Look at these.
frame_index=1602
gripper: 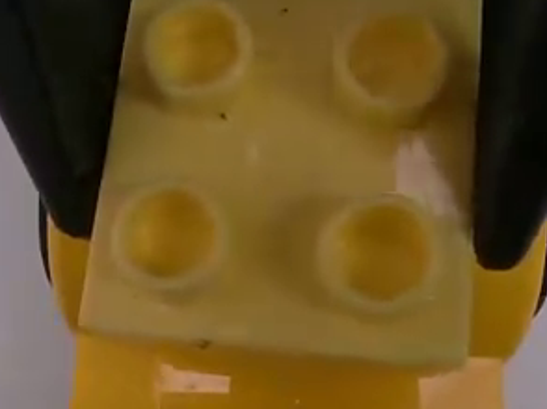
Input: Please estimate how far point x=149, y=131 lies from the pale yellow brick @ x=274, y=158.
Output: 1.2 cm
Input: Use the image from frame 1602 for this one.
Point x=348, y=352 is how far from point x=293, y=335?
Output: 0.5 cm
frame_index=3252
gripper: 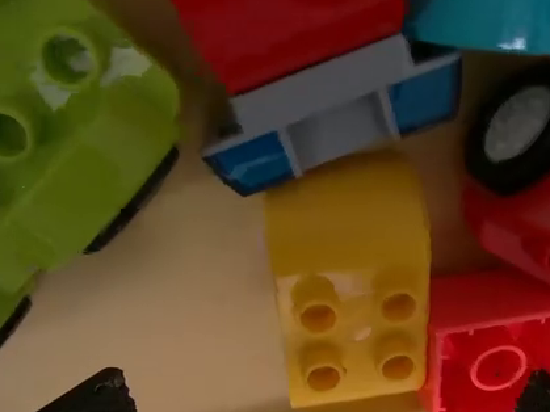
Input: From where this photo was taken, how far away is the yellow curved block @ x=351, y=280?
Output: 10.2 cm
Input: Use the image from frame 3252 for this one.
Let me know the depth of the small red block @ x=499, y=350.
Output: 11.1 cm
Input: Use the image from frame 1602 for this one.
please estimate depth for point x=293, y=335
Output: 6.2 cm
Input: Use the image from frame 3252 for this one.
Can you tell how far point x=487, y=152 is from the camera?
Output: 9.9 cm
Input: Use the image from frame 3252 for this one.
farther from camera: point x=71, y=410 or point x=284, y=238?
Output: point x=284, y=238
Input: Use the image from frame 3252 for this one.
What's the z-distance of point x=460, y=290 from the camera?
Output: 11.5 cm
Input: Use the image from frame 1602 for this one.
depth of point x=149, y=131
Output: 6.6 cm
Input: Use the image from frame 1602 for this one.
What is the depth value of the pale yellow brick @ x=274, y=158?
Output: 6.4 cm
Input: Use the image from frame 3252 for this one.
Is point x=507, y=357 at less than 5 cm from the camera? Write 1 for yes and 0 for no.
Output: 0
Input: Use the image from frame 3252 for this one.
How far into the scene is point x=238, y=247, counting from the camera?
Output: 12.0 cm
